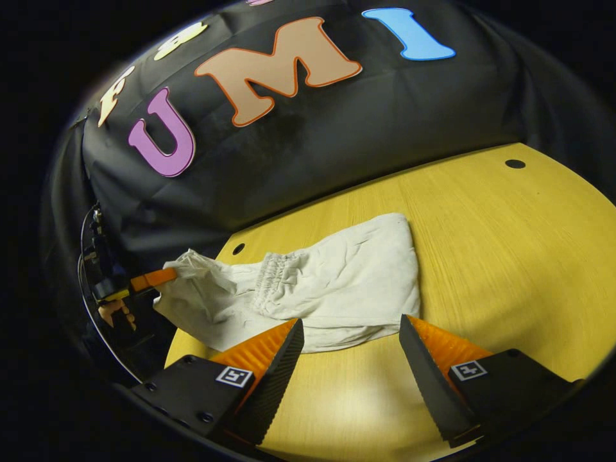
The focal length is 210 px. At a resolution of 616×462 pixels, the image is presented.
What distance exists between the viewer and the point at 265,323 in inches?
12.29

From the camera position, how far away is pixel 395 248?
0.282m

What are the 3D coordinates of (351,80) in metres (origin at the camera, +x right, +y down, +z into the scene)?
(0.079, -0.408, 0.358)

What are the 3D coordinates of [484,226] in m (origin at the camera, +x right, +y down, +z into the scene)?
(0.277, -0.011, 0.240)

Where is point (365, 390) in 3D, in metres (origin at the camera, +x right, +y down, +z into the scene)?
(0.054, 0.212, 0.165)

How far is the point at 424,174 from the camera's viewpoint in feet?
1.474

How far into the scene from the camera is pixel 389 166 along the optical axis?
0.499m

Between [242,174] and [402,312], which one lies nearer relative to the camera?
[402,312]

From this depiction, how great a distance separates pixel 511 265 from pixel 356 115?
47.3cm

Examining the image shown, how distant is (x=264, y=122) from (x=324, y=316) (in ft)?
1.619

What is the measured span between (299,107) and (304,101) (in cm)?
2.0

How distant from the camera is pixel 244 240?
27.55 inches

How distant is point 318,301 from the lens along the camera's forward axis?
0.278 meters

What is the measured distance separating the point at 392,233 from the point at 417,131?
1.076 feet

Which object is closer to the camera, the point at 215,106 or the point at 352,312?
the point at 352,312

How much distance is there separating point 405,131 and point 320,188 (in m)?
0.295

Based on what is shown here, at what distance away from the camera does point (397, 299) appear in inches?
8.20

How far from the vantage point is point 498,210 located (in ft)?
0.781

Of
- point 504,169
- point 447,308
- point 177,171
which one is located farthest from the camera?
point 177,171

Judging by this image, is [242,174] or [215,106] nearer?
[215,106]

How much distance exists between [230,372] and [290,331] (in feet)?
0.209

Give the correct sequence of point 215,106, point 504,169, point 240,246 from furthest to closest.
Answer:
point 240,246 → point 215,106 → point 504,169

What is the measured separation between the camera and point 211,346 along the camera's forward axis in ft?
0.989
